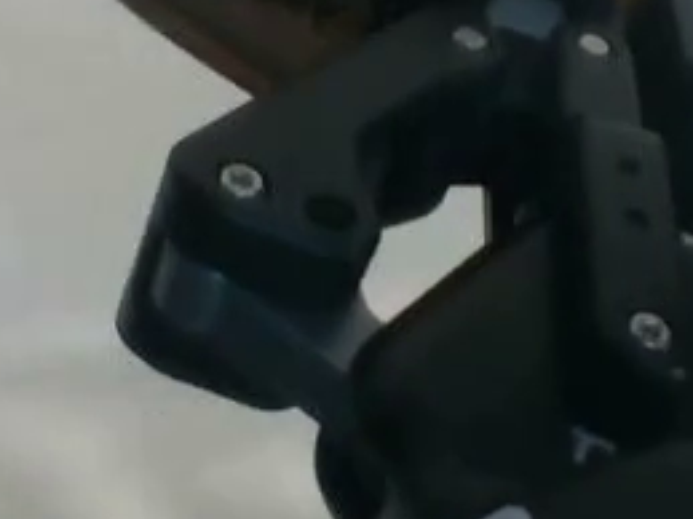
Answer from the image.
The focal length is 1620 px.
Measure the straight-line distance from the point at (274, 493) to the point at (119, 94). Give it in meters. Number only.
0.250
The point at (30, 504) is further than the point at (119, 94) by how much? Give it in meters. Number only.
0.131
Distance between the point at (94, 474) and the point at (30, 504) please
Give it in meters. Number only.
0.024
What's the depth of the point at (52, 244) in this frame? Give it in meters. Number only.
0.488
